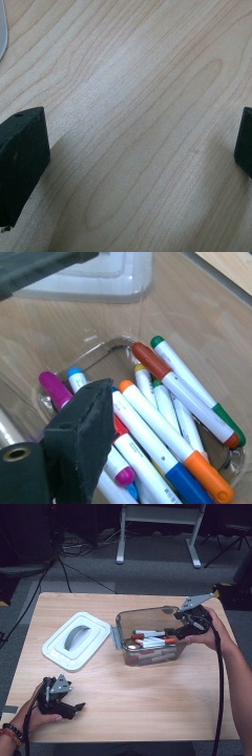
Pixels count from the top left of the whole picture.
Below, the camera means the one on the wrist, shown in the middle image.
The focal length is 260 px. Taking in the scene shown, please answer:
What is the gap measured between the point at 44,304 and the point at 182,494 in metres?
0.256

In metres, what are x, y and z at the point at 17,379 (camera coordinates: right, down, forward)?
(-0.105, 0.002, 0.283)

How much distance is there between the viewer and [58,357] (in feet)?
0.961

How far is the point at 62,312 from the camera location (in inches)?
12.66

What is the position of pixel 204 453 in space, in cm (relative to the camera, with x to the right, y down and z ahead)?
(6.8, 6.6, 22.2)

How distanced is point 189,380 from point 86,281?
0.131 meters

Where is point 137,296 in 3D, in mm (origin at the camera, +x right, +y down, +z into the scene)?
(12, -82, 266)

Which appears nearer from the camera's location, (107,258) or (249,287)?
(107,258)

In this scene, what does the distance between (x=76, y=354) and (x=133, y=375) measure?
6.5 cm

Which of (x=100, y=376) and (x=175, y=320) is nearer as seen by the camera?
(x=175, y=320)

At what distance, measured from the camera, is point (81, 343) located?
0.301m

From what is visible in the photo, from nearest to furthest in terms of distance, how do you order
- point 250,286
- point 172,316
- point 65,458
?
point 65,458 → point 172,316 → point 250,286

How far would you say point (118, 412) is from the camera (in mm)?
233

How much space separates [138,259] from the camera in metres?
0.226

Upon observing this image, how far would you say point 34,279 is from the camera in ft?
0.657

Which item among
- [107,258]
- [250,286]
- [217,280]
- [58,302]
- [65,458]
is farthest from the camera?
[250,286]

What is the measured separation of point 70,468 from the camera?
72 mm

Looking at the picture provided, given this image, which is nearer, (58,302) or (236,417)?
(236,417)

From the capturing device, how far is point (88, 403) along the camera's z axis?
0.083 metres

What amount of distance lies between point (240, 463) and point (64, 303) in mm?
263

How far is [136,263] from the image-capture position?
0.230m

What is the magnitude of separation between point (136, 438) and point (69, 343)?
0.446 ft

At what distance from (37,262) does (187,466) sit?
18.8 cm
